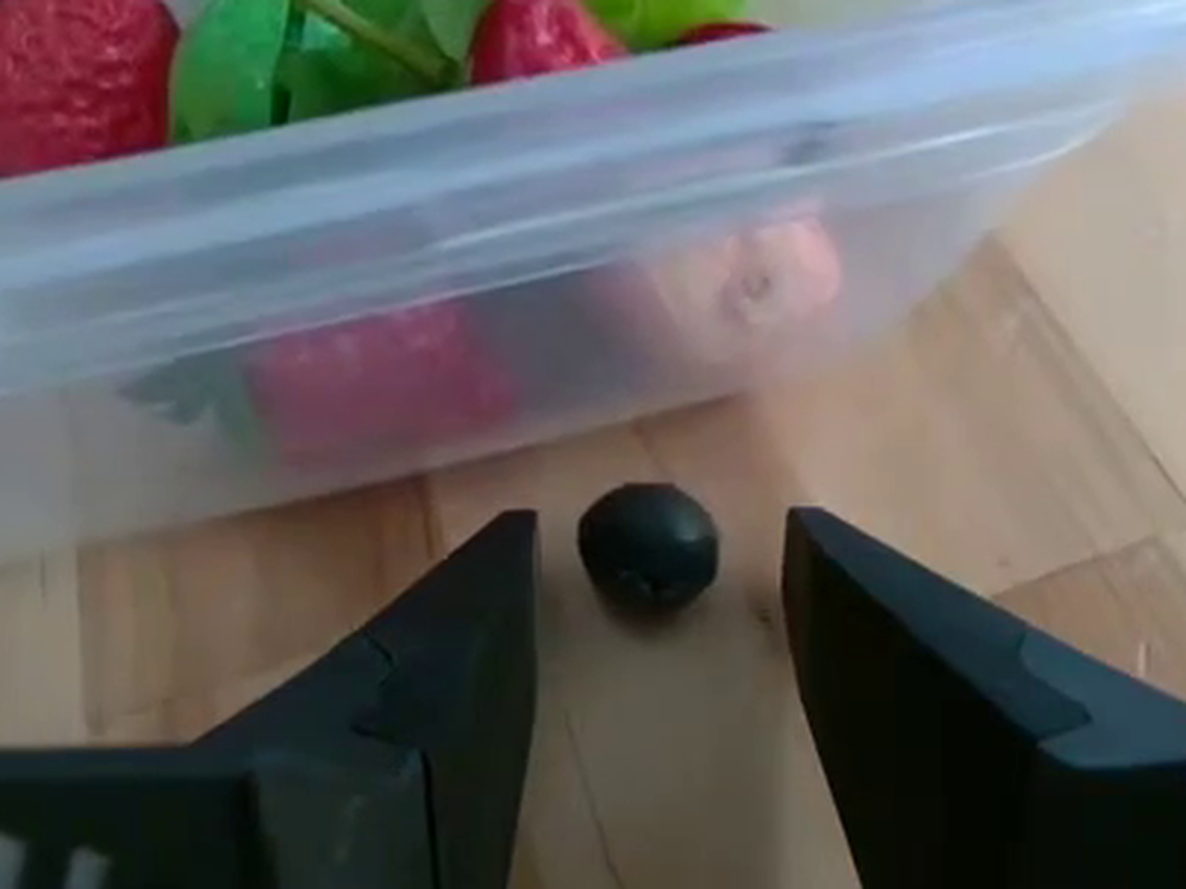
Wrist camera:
Which is closer to the camera if you compare the small dark berry at column 648, row 551 and the tupperware at column 860, row 72?
=> The tupperware
Hey, how wide's the small dark berry at column 648, row 551? Use cm.
=> ~1.6 cm
